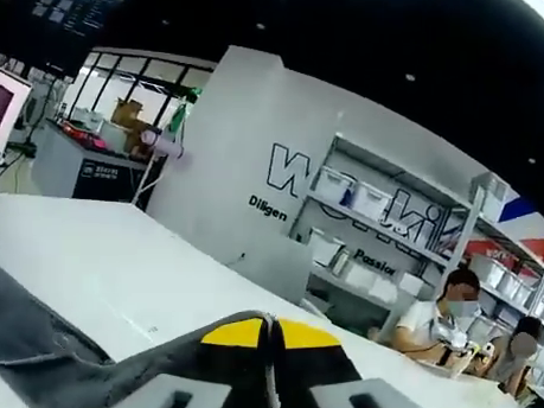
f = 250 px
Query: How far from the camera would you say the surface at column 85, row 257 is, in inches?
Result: around 21.6 in
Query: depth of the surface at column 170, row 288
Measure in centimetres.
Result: around 67.2 cm
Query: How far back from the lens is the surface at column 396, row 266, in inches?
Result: around 96.1 in
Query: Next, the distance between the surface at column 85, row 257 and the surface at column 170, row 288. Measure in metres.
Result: around 0.271 m
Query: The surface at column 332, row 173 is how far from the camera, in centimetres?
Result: around 209.0 cm
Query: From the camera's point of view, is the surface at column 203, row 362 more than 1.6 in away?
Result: yes
